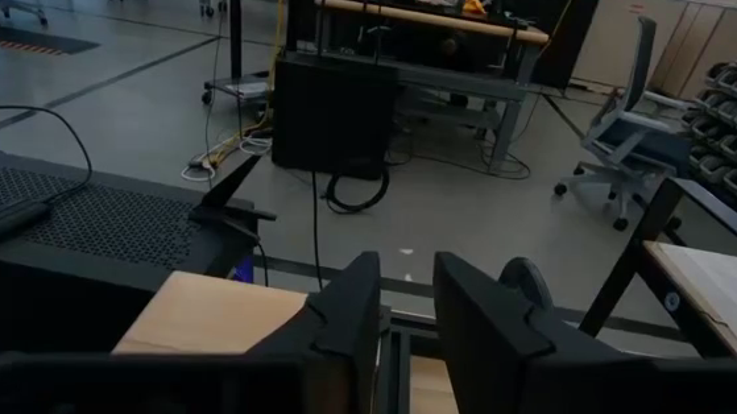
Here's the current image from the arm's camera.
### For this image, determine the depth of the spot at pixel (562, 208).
2.52 meters.

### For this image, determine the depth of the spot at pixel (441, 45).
2.58 meters.

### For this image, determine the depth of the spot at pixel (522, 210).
2.43 meters.

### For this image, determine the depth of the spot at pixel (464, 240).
2.09 meters.

